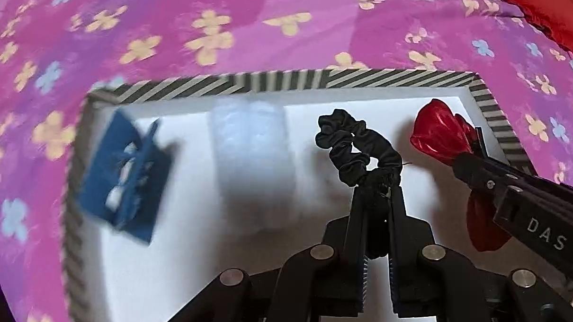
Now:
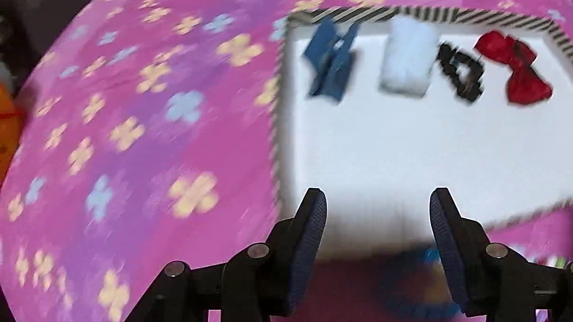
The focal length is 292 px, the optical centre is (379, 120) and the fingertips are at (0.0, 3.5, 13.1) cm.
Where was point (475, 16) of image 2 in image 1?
[358, 78]
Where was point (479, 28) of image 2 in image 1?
[370, 91]
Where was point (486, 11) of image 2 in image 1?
[375, 71]
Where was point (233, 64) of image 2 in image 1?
[49, 156]
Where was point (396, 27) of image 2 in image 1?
[220, 115]
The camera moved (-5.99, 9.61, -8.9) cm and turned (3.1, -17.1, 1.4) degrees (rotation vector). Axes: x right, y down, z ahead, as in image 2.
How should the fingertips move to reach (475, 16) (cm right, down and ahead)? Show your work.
Match in image 1: (358, 78)
Lens distortion: too large to triangulate
Depth by eye ≈ 30.1 cm
Right of the camera ≈ 10.8 cm
Down from the camera ≈ -11.8 cm
Offset = (right, down, depth) - fingertips = (10.8, -11.8, 30.1) - (0.0, 3.5, 13.1) = (10.8, -15.3, 17.0) cm
Would the fingertips close on that exact spot? no
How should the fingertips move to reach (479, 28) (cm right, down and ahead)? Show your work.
Match in image 1: (370, 91)
Lens distortion: too large to triangulate
Depth by eye ≈ 31.5 cm
Right of the camera ≈ 11.7 cm
Down from the camera ≈ -10.8 cm
Offset = (right, down, depth) - fingertips = (11.7, -10.8, 31.5) - (0.0, 3.5, 13.1) = (11.7, -14.3, 18.4) cm
Would the fingertips close on that exact spot? no
